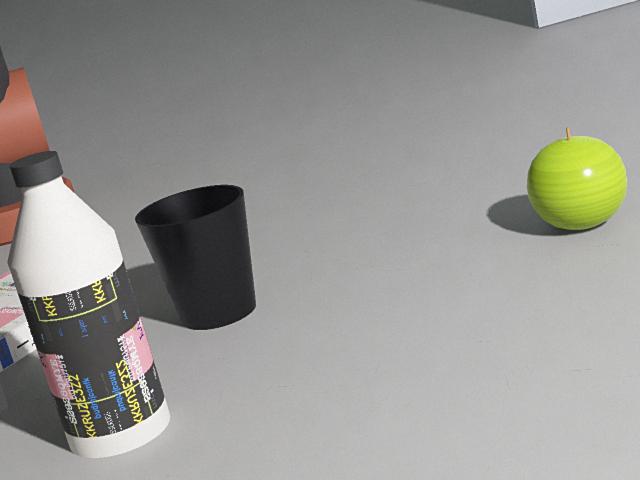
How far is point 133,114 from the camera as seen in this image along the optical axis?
1775mm

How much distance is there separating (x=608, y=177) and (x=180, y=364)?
13.83 inches

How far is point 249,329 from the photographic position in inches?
35.81

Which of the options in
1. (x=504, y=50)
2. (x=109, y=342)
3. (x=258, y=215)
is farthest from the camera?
(x=504, y=50)

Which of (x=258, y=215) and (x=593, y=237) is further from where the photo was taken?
(x=258, y=215)

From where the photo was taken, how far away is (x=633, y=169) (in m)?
1.050

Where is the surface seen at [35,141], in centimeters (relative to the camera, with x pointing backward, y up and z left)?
(-127.2, 10.5, 30.2)

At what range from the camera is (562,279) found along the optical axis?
86.4cm

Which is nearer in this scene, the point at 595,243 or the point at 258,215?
the point at 595,243

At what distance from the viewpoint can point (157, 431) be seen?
778mm

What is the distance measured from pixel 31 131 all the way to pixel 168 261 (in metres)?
0.428

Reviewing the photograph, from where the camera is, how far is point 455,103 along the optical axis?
1405 mm

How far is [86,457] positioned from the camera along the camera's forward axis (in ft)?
2.534

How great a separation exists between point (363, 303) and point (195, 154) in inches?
23.75

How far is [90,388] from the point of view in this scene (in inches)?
29.54

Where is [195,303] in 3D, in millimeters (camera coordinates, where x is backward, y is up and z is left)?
(-918, -49, 95)

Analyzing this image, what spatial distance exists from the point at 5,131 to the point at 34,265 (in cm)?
56.9
